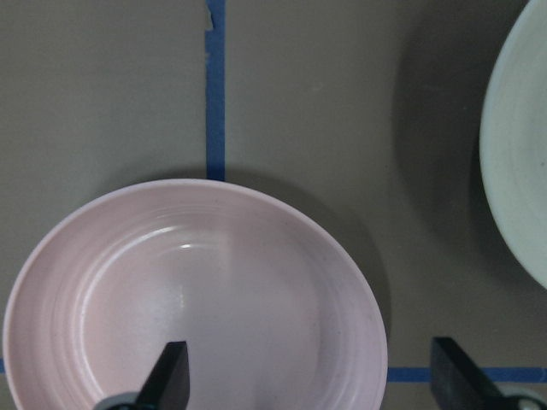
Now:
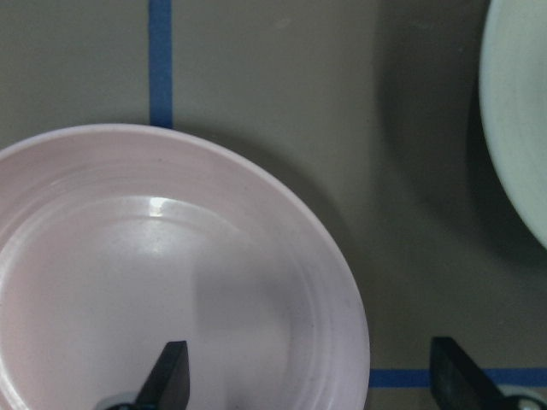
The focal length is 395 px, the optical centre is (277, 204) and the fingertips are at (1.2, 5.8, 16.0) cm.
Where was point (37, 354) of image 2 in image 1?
[112, 353]
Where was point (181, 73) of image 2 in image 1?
[232, 129]
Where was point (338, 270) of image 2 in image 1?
[361, 288]
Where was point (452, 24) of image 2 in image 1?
[459, 86]
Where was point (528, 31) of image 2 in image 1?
[525, 92]
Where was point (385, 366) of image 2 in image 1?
[400, 364]
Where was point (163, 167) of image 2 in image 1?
[219, 207]
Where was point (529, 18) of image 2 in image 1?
[524, 83]
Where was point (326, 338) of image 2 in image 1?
[350, 343]
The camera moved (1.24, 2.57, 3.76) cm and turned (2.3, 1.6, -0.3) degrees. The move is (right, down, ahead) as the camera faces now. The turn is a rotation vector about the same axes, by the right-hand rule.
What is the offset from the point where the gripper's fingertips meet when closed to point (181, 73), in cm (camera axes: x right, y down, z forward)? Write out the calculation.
Match in image 1: (232, 129)
Lens distortion: small
With the camera's turn undone = (232, 129) rotated by (-2.3, -1.6, 0.3) degrees = (221, 145)
Shift in y = 145 − 73 = 72 px
Pixels from centre = 145 − 204 = -59 px
Depth = (focal length × move down − pixels from centre × move ahead) ÷ shift = (395 × 2.57 − (-59) × 3.76) ÷ 72 = (1015.15 − (-221.84)) ÷ 72 = 1236.99 ÷ 72 = 17.2 cm
Right of the camera = (x − centre x) × depth ÷ focal length = (181 − 277) × 17.2 ÷ 395 = -4.2 cm
Down from the camera = (y − centre y) × depth ÷ focal length = (73 − 204) × 17.2 ÷ 395 = -5.7 cm
Offset = (right, down, depth) − fingertips = (-4.2, -5.7, 17.2) − (1.2, 5.8, 16.0) = (-5.4, -11.5, 1.2) cm
Would the fingertips close on that exact spot? no
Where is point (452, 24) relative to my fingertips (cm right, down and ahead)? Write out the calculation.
Match in image 1: (459, 86)
Lens distortion: small
With the camera's turn undone = (459, 86) rotated by (-2.3, -1.6, 0.3) degrees = (444, 105)
Shift in y = 105 − 24 = 81 px
Pixels from centre = 105 − 204 = -99 px
Depth = (focal length × move down − pixels from centre × move ahead) ÷ shift = (395 × 2.57 − (-99) × 3.76) ÷ 81 = (1015.15 − (-372.24)) ÷ 81 = 1387.39 ÷ 81 = 17.1 cm
Right of the camera = (x − centre x) × depth ÷ focal length = (452 − 277) × 17.1 ÷ 395 = 7.6 cm
Down from the camera = (y − centre y) × depth ÷ focal length = (24 − 204) × 17.1 ÷ 395 = -7.8 cm
Offset = (right, down, depth) − fingertips = (7.6, -7.8, 17.1) − (1.2, 5.8, 16.0) = (6.4, -13.6, 1.1) cm
Would the fingertips close on that exact spot? no
